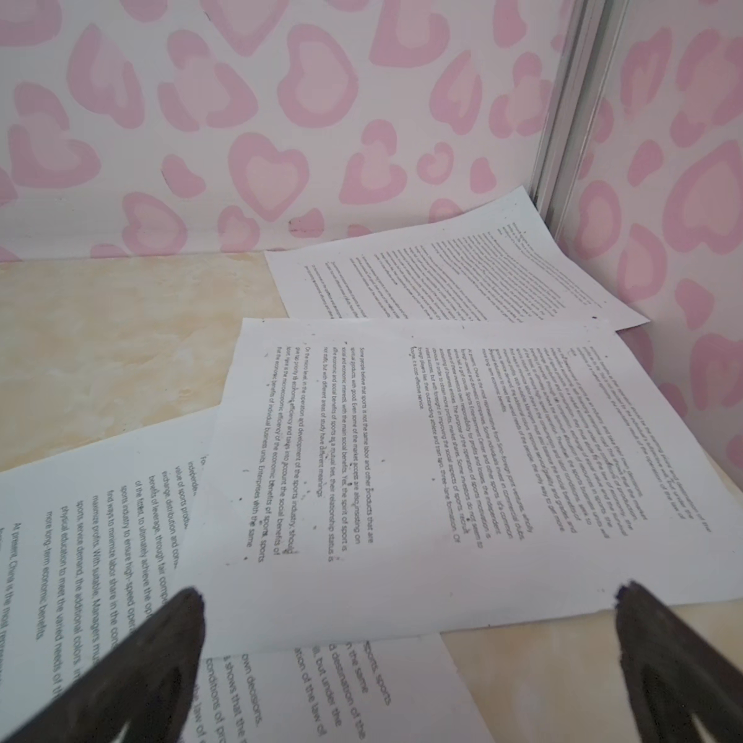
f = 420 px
**Question:** How far off is the sheet at 454,473 from whoever took this picture? Reply in plain English.
**Answer:** Roughly 23.6 centimeters from the viewpoint.

**Question:** I need to center on the sheet at 454,473. Shift left or right? Reply in plain English.
**Answer:** The answer is right.

**Question:** In the photo, does the page at 483,264 appear to the left of the hand?
**Answer:** nope

